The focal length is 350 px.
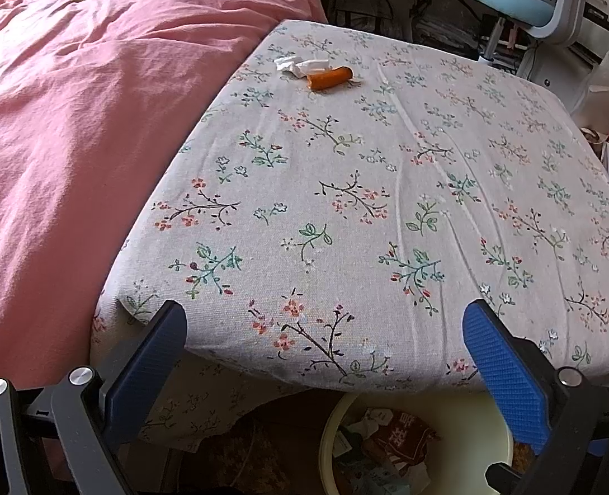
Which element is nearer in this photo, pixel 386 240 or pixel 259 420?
pixel 386 240

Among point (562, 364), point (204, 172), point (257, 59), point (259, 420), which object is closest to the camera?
point (562, 364)

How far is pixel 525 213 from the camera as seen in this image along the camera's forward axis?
0.262 meters

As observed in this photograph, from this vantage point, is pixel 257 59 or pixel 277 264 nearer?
pixel 277 264

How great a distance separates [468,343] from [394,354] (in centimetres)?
7.9

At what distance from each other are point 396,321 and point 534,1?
88.5 cm

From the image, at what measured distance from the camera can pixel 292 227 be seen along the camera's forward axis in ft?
0.744

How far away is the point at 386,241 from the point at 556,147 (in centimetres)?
31.3

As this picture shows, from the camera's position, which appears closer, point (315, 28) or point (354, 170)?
point (354, 170)

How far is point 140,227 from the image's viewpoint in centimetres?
21.0

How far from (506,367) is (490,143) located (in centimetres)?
32.0

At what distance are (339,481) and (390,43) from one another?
0.644 meters

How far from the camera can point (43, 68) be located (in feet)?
0.832

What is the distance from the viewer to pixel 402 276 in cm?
21.2

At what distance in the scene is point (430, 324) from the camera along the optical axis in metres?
0.192

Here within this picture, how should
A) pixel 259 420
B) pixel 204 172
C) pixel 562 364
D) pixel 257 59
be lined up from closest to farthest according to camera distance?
pixel 562 364 < pixel 204 172 < pixel 257 59 < pixel 259 420

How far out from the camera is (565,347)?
183 millimetres

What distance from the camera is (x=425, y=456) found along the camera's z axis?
0.429m

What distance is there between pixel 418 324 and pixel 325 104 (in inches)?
9.35

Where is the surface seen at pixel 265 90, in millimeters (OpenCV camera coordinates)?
(-42, -160, 327)

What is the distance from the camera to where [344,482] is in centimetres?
40.2

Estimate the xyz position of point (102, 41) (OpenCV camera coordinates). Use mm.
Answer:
(-260, -248, 320)

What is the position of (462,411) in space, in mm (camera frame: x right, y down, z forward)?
(202, 223, 383)
